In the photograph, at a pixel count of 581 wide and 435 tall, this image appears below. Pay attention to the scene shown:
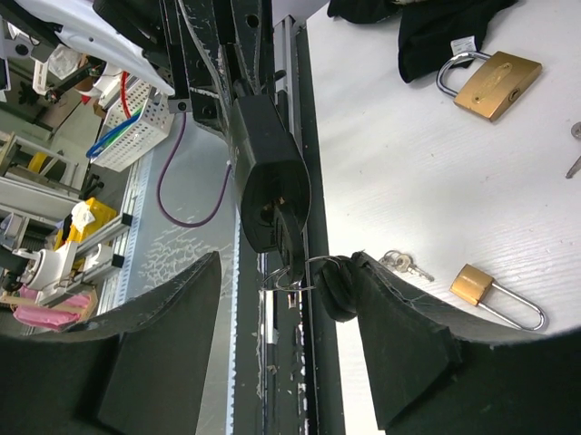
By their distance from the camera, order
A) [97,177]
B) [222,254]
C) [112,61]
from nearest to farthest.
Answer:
1. [112,61]
2. [222,254]
3. [97,177]

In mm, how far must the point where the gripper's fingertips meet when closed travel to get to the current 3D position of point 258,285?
355

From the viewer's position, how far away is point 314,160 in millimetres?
520

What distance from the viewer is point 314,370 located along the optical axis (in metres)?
0.399

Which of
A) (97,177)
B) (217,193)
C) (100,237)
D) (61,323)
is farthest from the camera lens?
(97,177)

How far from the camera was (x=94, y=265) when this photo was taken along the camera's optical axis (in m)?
0.853

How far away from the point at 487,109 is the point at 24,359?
40.9 cm

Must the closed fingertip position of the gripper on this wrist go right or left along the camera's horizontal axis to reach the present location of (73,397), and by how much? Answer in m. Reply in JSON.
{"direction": "left", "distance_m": 0.031}

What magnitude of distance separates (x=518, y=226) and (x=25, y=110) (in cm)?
618.5

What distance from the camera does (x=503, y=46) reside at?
1.260ft

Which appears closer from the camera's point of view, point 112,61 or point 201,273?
point 201,273

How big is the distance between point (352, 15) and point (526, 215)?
40.4cm

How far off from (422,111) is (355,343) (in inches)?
11.07

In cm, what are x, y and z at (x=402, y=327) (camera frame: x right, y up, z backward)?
(2.7, -2.6, -8.4)

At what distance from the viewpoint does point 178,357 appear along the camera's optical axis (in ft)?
0.299

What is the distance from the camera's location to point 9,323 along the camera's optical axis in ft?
10.247

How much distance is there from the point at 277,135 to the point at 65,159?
4.683m

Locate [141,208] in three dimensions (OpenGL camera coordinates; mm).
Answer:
(-358, 23, -847)

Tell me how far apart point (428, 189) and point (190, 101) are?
0.265 m

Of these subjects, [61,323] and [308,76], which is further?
[61,323]

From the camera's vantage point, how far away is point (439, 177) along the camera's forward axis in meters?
0.379

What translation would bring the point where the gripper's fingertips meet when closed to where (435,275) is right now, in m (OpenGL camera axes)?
(0.144, -0.038, -0.196)

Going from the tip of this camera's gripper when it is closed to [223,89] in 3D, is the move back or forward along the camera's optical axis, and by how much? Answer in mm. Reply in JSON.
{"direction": "forward", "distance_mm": 39}

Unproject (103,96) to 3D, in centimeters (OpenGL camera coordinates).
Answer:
(-71.3, 46.5, -133.6)

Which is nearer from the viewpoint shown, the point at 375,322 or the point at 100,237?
the point at 375,322

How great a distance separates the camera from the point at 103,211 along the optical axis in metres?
3.024

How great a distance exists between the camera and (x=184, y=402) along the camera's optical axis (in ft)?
0.318
